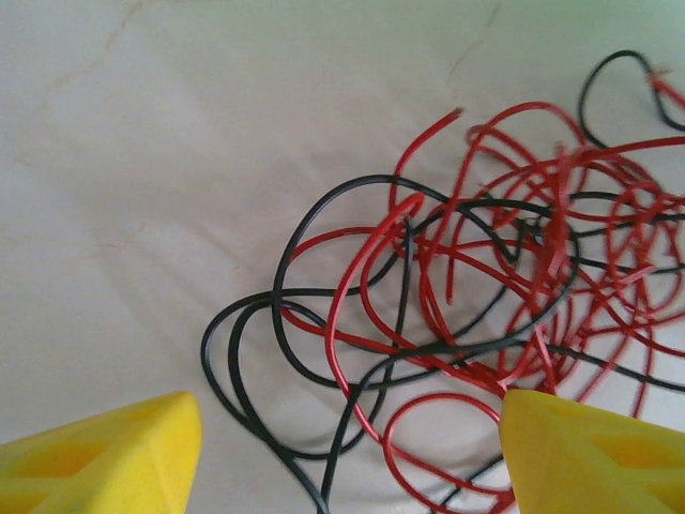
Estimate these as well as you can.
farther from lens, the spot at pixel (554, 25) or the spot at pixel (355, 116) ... spot at pixel (554, 25)
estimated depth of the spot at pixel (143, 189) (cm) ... 17.7
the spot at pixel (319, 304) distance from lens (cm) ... 18.5
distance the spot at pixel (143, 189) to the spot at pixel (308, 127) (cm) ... 7.8
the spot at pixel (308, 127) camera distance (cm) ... 19.9
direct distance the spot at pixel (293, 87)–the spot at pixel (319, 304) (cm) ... 10.4
